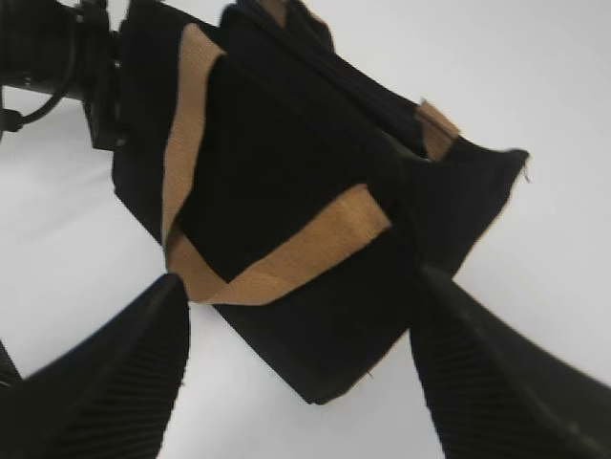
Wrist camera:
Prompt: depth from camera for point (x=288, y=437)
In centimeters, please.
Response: ~31.8 centimeters

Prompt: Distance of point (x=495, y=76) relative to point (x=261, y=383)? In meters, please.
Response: ~0.384 meters

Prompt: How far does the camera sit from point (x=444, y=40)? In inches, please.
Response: ~20.0 inches

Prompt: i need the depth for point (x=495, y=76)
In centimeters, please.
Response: ~49.2 centimeters

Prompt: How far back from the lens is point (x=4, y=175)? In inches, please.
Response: ~14.9 inches

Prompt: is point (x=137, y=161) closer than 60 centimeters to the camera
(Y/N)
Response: Y

